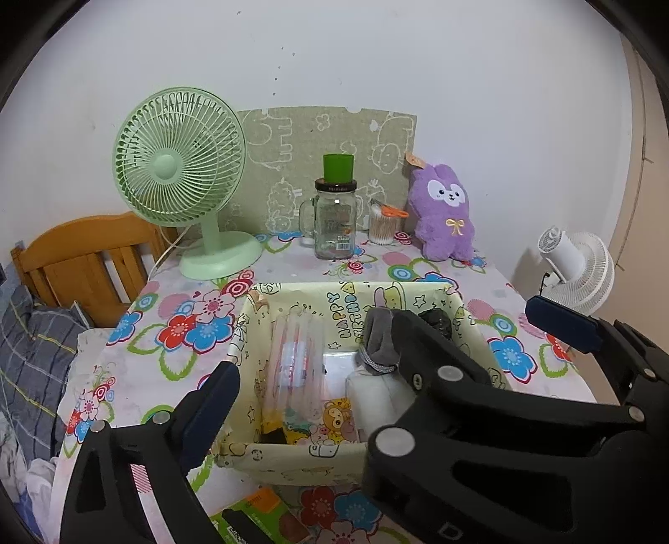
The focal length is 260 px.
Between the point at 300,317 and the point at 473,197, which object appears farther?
the point at 473,197

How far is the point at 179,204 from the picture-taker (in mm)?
300

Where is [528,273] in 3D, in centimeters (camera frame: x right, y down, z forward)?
(68.7, -7.1, 73.5)

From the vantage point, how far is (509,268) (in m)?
0.72

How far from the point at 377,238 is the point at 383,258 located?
7.1 cm

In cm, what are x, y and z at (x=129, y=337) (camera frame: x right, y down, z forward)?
(-31.2, 6.7, 28.9)

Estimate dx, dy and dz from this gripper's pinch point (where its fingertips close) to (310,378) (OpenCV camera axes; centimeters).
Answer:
(-2.1, 3.3, 6.7)

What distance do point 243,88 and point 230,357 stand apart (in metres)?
0.52

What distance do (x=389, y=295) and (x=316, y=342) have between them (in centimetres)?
8.2

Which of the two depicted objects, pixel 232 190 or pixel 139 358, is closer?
pixel 139 358

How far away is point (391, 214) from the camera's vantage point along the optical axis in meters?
0.47

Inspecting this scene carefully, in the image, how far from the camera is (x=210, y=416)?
0.08 m

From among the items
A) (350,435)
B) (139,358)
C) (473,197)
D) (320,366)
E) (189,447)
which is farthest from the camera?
(473,197)

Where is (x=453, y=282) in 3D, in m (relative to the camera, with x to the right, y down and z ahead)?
(0.207, -0.018, 0.424)

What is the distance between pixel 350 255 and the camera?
0.47 meters

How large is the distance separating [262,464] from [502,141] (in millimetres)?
766

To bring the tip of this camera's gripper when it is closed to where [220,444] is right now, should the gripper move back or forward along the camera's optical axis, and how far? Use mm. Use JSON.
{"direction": "back", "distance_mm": 20}

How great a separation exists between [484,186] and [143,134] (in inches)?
28.75

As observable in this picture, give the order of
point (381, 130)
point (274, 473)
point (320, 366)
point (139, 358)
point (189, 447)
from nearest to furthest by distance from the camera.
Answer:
point (189, 447) → point (274, 473) → point (320, 366) → point (139, 358) → point (381, 130)

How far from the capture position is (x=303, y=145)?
1.552 feet

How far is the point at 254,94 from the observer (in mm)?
389

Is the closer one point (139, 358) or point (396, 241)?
point (139, 358)

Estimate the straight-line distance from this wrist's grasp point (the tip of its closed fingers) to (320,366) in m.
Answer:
0.08

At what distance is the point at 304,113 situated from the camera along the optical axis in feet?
1.42

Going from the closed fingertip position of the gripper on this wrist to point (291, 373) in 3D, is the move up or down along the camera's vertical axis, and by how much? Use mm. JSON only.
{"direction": "down", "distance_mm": 28}

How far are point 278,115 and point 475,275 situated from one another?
511 mm

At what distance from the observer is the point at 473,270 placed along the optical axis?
0.47 m
